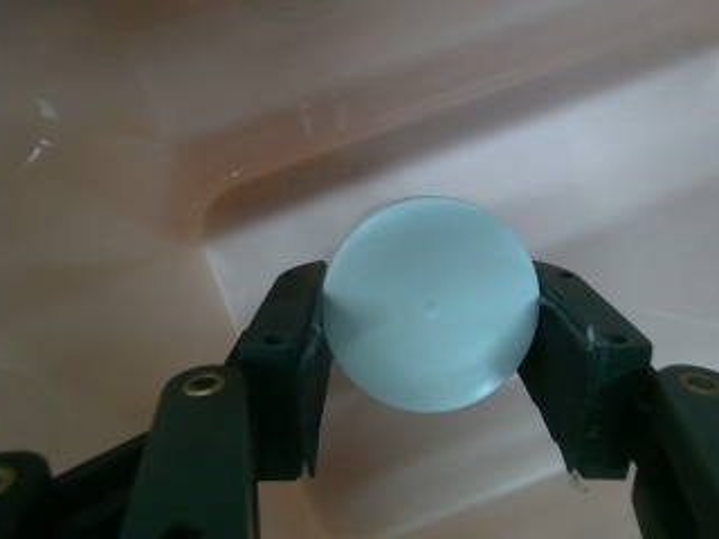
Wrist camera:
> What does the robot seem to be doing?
It seems to be using its gripper to hold an object over a pale basin or tray, either picking it up or putting it down.
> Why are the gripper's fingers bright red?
The gripper's fingers aren't bright red; they are a dark, nearly black colour.
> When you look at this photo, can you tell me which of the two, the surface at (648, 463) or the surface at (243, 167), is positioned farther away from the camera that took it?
The surface at (243, 167).
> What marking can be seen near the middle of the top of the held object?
There is a small, faint round dot or bump near the middle.
